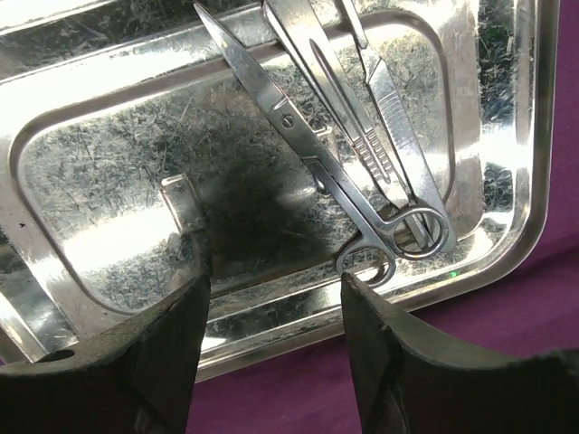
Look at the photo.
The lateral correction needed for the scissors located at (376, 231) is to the right.
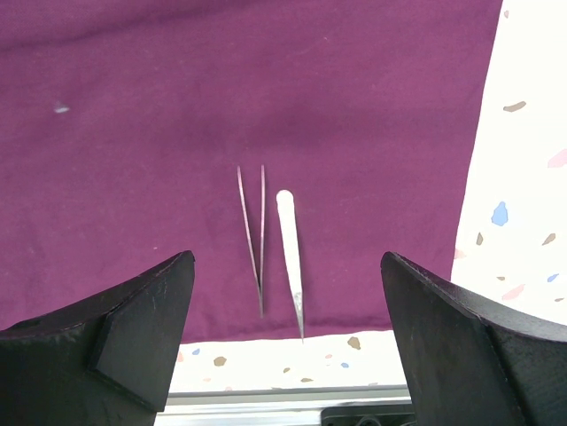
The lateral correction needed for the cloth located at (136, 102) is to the left.
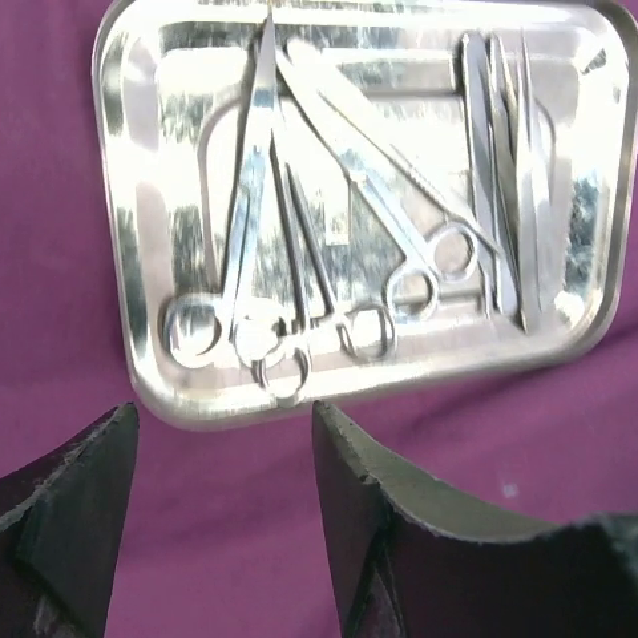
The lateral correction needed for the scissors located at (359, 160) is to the right.
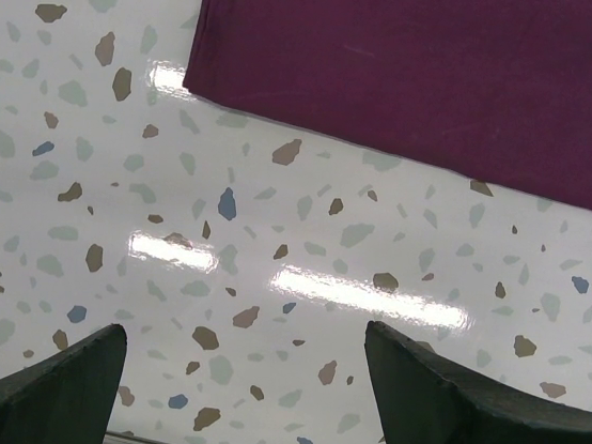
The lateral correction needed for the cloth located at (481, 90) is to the right.
